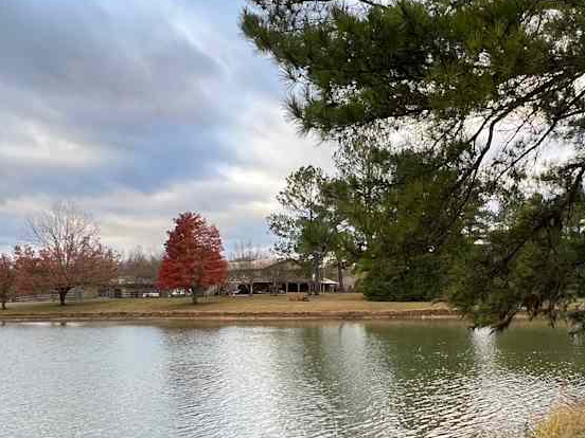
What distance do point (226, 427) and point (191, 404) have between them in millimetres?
2435

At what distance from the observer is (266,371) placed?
52.9ft

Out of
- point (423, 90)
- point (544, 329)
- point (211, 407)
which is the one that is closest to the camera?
point (423, 90)

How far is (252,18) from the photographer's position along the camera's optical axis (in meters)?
6.53

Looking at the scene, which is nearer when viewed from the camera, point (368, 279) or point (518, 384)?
point (368, 279)

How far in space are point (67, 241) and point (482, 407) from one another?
205 ft

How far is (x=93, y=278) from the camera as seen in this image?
62.7 m

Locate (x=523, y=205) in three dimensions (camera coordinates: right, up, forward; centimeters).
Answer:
(289, 17, 699)

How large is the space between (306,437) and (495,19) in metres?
6.70

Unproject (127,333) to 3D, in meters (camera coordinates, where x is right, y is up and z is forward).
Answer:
(-8.53, -6.42, 33.56)

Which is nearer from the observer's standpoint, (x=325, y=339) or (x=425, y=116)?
(x=425, y=116)

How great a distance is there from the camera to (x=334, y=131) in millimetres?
6032

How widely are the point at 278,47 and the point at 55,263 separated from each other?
60497 mm

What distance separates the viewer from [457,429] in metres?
8.44

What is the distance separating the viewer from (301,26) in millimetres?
6385

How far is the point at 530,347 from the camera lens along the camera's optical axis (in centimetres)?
1818

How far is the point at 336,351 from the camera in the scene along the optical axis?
2030 centimetres

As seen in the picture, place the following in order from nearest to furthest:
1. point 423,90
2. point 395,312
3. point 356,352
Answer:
point 423,90 → point 356,352 → point 395,312

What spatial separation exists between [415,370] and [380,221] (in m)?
10.1

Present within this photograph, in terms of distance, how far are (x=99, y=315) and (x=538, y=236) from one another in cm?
5073

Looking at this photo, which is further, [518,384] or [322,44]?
[518,384]

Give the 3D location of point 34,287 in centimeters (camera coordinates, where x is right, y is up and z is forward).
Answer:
(-2404, -714, 6241)

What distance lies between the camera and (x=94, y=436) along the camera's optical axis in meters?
9.63
